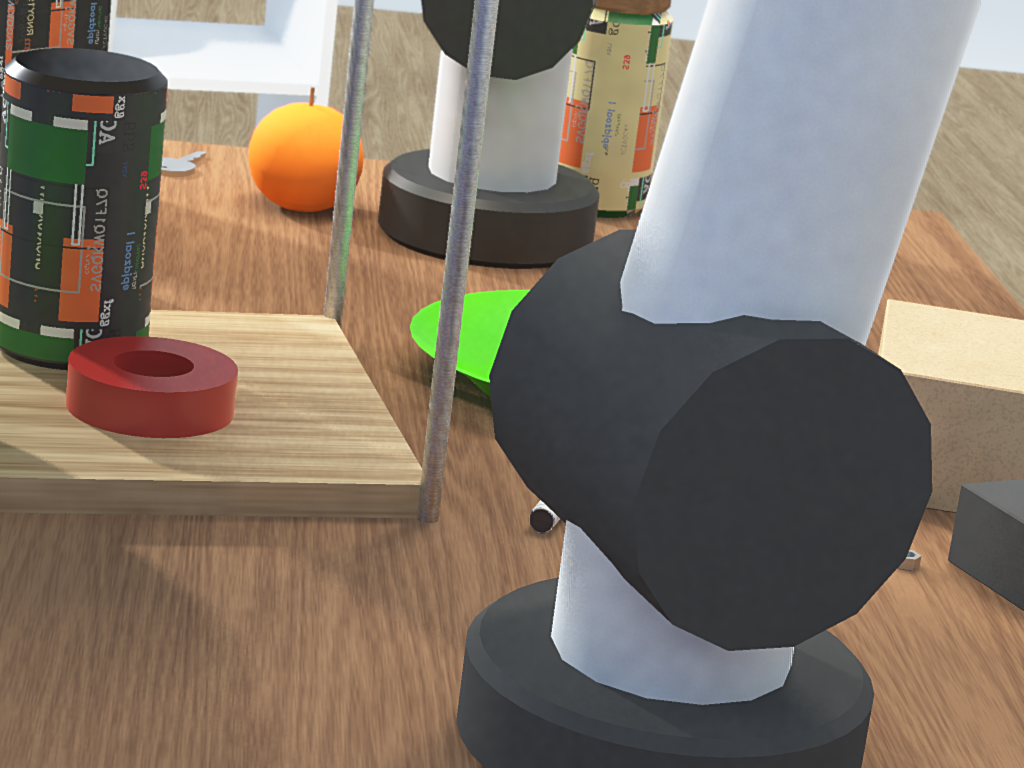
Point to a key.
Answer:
(181, 165)

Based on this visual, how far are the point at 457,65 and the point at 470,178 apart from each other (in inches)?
15.36

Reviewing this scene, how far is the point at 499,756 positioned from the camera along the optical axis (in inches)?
32.39

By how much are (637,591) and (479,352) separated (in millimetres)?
418

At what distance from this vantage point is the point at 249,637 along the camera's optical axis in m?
0.910

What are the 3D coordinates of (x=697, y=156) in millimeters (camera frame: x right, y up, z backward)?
(54, 67, -786)

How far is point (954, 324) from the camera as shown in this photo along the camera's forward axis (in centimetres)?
116.4

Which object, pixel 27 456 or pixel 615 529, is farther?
pixel 27 456

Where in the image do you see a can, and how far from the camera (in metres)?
(78, 199), 1.075 metres

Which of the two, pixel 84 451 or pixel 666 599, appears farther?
pixel 84 451

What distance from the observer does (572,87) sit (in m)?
1.463

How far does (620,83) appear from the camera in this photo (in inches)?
57.25

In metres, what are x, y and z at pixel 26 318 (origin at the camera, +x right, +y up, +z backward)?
(-0.198, 0.027, -1.094)

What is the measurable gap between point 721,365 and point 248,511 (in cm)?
30.2

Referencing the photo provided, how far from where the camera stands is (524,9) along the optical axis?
1.329 meters

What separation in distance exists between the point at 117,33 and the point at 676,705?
217.7cm

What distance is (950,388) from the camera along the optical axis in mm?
1088

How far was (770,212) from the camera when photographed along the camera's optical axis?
2.545 ft

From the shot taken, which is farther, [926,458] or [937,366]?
[937,366]
